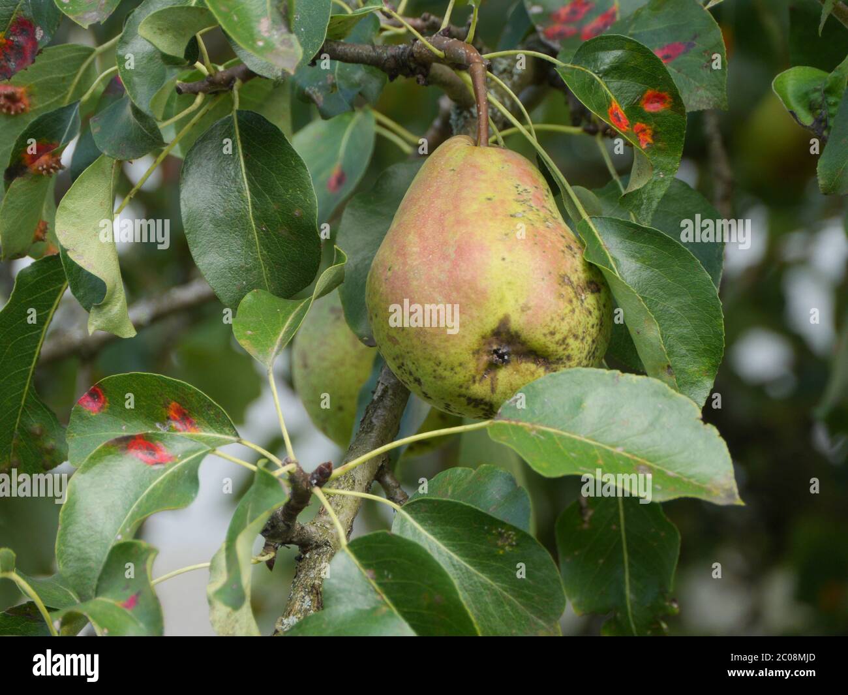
<question>Estimate the pear at (483, 283)'s real width, not how big it looks in the image. Answer in a sentence.</question>
<answer>The span of the pear at (483, 283) from edge to edge is 6.7 centimeters.</answer>
<question>Depth reading at the leaf with red spot at (623, 108)? Answer in a sentence.</question>
<answer>The leaf with red spot at (623, 108) sits 43.3 centimeters from the camera.</answer>
<question>the depth at the pear at (483, 283)? Answer in a sentence.</question>
<answer>Measured from the camera, the pear at (483, 283) is 39.9 centimeters away.</answer>
<question>Is the tree branch at (344, 504) or is the green leaf at (618, 432) the farther one from the camera? Answer in a sentence.</question>
<answer>Comparing the green leaf at (618, 432) and the tree branch at (344, 504), the more distant object is the tree branch.</answer>
